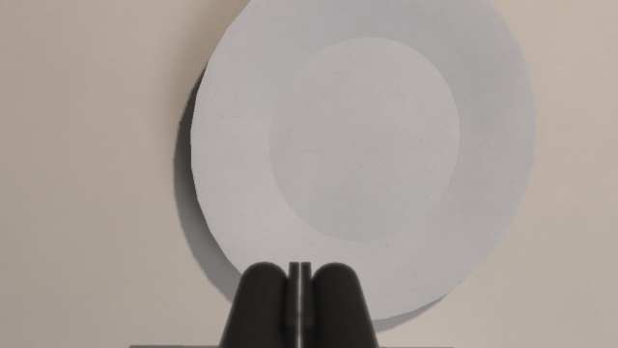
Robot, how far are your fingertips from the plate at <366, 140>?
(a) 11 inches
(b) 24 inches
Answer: a
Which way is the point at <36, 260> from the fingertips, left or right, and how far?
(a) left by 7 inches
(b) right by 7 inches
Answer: a
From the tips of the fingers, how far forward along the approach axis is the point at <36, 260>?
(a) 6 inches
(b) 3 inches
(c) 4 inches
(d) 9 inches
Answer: d
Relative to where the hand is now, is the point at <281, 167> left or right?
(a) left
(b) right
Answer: a
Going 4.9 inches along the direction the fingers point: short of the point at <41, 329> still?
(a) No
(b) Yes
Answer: b
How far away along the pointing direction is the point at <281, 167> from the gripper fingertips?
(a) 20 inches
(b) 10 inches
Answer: b
